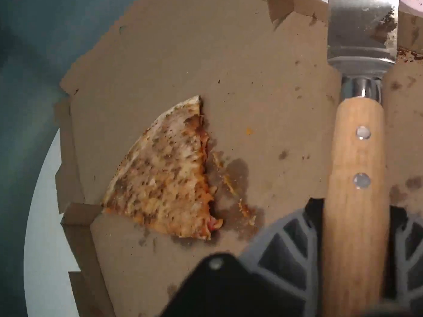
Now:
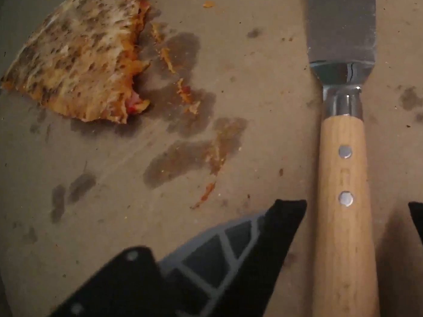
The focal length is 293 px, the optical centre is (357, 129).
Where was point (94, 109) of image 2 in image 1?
[187, 231]
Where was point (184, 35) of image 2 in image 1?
[236, 161]
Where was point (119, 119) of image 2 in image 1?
[206, 238]
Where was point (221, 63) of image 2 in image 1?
[264, 183]
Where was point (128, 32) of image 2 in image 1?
[197, 165]
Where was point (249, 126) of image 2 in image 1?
hidden
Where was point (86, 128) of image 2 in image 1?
[184, 241]
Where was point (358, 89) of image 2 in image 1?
hidden
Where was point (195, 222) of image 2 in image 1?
hidden
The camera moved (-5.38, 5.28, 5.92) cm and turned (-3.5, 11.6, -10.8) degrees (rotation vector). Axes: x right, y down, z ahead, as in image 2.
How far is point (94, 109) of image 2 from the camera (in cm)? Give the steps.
Match in image 1: (187, 231)
Lens distortion: too large to triangulate
Depth ≈ 15.0 cm
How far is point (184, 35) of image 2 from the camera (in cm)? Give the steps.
Match in image 1: (236, 161)
Lens distortion: too large to triangulate
Depth ≈ 19.1 cm
